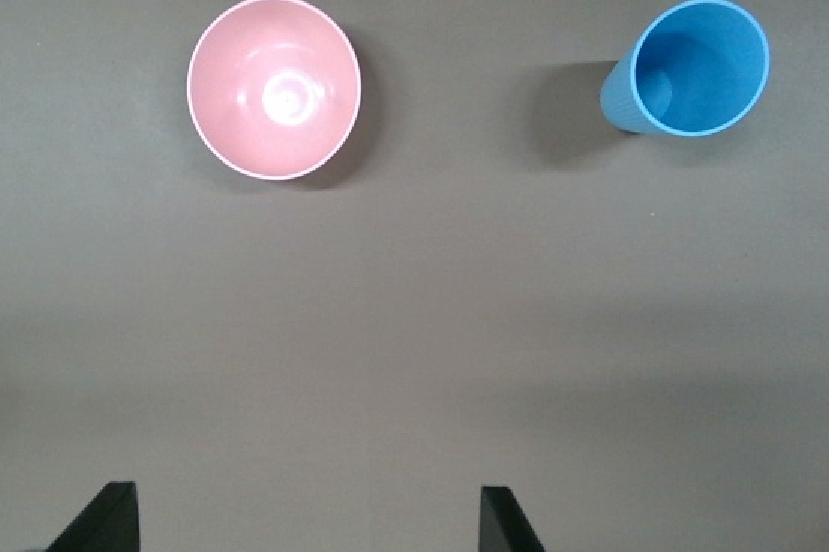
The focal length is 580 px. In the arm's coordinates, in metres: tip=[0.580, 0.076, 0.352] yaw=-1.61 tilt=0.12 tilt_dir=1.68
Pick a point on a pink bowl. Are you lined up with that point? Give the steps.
Pink bowl: pixel (275, 83)
Where the gripper would land: (383, 301)
Error right in the image ≈ -0.089 m
Error up in the image ≈ 0.187 m
Image right, in the arm's axes = (cos(yaw), sin(yaw)) = (cos(-1.61), sin(-1.61)) = (-0.039, -0.999)
Image up, in the arm's axes = (-sin(yaw), cos(yaw)) = (0.999, -0.039)
Move = error right * image right + error up * image up = -0.089 * (-0.039, -0.999) + 0.187 * (0.999, -0.039) = (0.190, 0.082) m
Target = tip + move = (0.580, 0.076) + (0.190, 0.082) = (0.770, 0.158) m
Length of the move = sqrt(0.190^2 + 0.082^2) = 0.207 m
Lined up (within 0.02 m)? 0.207 >= 0.02, so no
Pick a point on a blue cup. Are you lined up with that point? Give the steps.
Blue cup: pixel (690, 78)
Where the gripper would land: (383, 301)
Error right in the image ≈ 0.235 m
Error up in the image ≈ 0.176 m
Image right, in the arm's axes = (cos(yaw), sin(yaw)) = (cos(-1.61), sin(-1.61)) = (-0.039, -0.999)
Image up, in the arm's axes = (-sin(yaw), cos(yaw)) = (0.999, -0.039)
Move = error right * image right + error up * image up = 0.235 * (-0.039, -0.999) + 0.176 * (0.999, -0.039) = (0.167, -0.242) m
Target = tip + move = (0.580, 0.076) + (0.167, -0.242) = (0.747, -0.166) m
Length of the move = sqrt(0.167^2 + (-0.242)^2) = 0.294 m
Lined up (within 0.02 m)? 0.294 >= 0.02, so no
